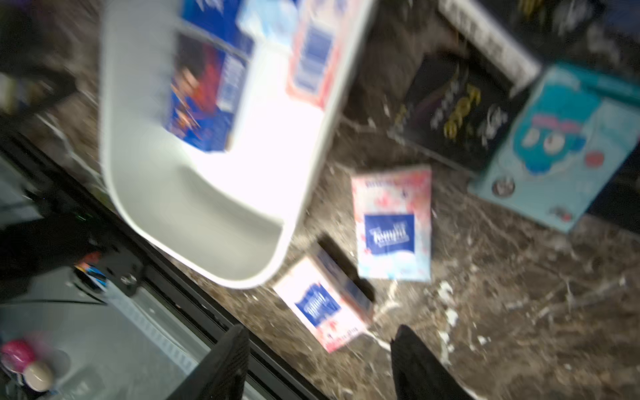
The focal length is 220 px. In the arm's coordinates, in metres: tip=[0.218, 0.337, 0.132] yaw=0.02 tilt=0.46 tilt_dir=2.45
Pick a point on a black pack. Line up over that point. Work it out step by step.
Black pack: pixel (457, 114)
Spot straight below the gripper: (356, 256)
Gap right in the image ≈ 0.060 m
Gap up in the image ≈ 0.095 m
Image right, in the arm's axes = (cos(yaw), sin(yaw)) = (cos(0.02), sin(0.02)) = (1.000, 0.020)
Image up, in the arm's axes = (-sin(yaw), cos(yaw)) = (-0.020, 1.000)
Move = gap right · image right + gap up · image up = 0.060 · (1.000, 0.020) + 0.095 · (-0.020, 1.000) = (0.058, 0.096) m
Target = tip + move = (0.218, 0.337) + (0.058, 0.096) = (0.276, 0.433) m
Distance to move = √(0.058² + 0.096²) = 0.112 m
Already lined up (within 0.02 m)? 0.112 ≥ 0.02, so no
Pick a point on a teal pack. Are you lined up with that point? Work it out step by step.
Teal pack: pixel (560, 145)
Spot straight below the gripper: (356, 256)
Gap right in the image ≈ 0.110 m
Gap up in the image ≈ 0.076 m
Image right, in the arm's axes = (cos(yaw), sin(yaw)) = (cos(0.02), sin(0.02)) = (1.000, 0.020)
Image up, in the arm's axes = (-sin(yaw), cos(yaw)) = (-0.020, 1.000)
Move = gap right · image right + gap up · image up = 0.110 · (1.000, 0.020) + 0.076 · (-0.020, 1.000) = (0.108, 0.078) m
Target = tip + move = (0.218, 0.337) + (0.108, 0.078) = (0.326, 0.415) m
Distance to move = √(0.108² + 0.078²) = 0.133 m
Lined up (within 0.02 m)? 0.133 ≥ 0.02, so no
